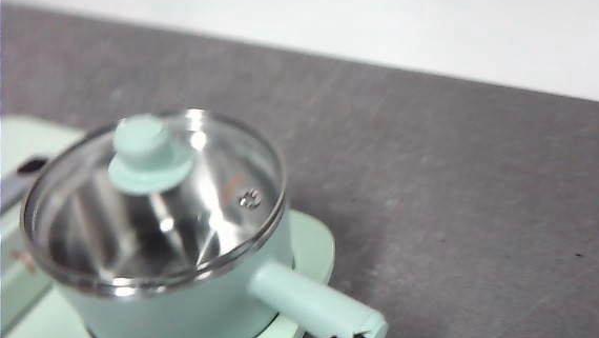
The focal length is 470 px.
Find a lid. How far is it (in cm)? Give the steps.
Location: (155, 204)
Edges: (130, 118), (178, 284)
Apparent size = √((178 - 130)² + (284 - 118)²) = 173 px
True size ≈ 10.1 cm
Distance = focal length · true size / apparent size = 470 · 10.1 / 173 = 27.4 cm
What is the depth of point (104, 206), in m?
0.301
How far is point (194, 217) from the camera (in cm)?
27.3
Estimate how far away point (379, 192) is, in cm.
51.2
